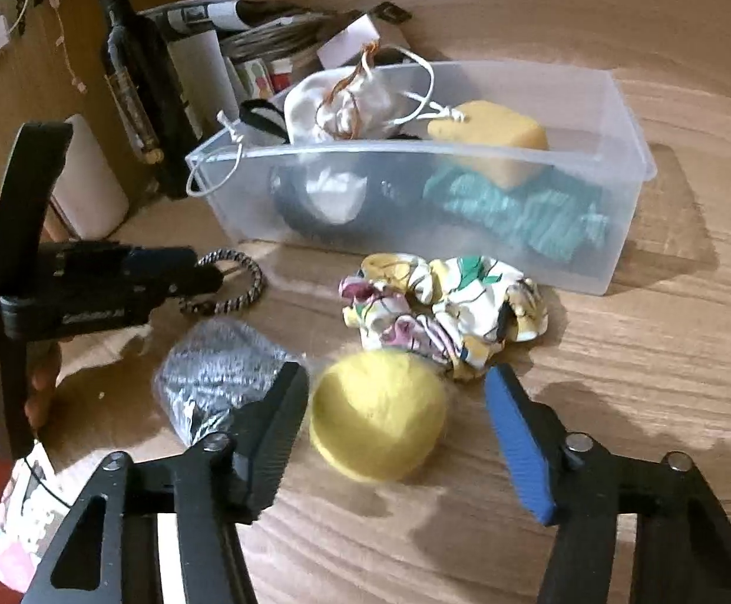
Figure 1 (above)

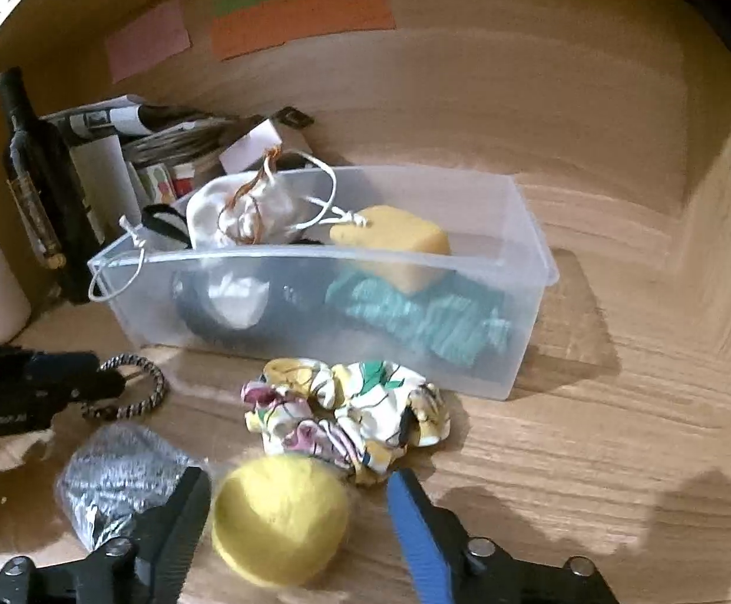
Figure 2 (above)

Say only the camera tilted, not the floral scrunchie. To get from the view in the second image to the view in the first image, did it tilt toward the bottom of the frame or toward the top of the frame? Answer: Toward the bottom of the frame.
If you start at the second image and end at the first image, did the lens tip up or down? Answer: Down.
